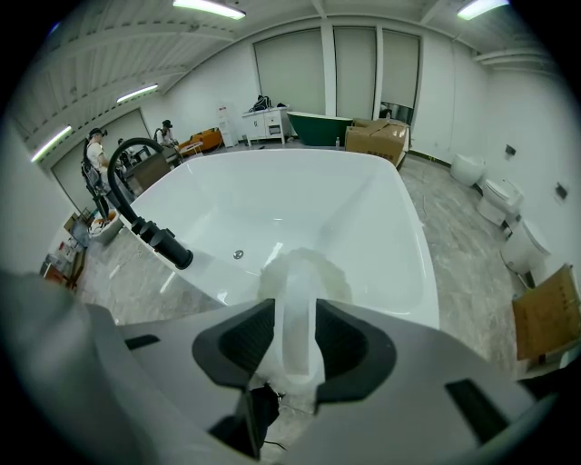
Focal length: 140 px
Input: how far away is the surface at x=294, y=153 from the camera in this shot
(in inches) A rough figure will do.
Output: Its depth is about 26 in.
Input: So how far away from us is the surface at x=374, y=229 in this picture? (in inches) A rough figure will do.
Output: Around 18 in.
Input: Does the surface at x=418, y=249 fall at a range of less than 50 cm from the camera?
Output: Yes
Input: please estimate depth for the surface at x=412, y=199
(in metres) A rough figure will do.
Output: Roughly 1.16 m.
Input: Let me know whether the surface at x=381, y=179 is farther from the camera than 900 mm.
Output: No
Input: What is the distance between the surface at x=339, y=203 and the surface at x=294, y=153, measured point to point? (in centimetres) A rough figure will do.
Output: They're about 36 cm apart.
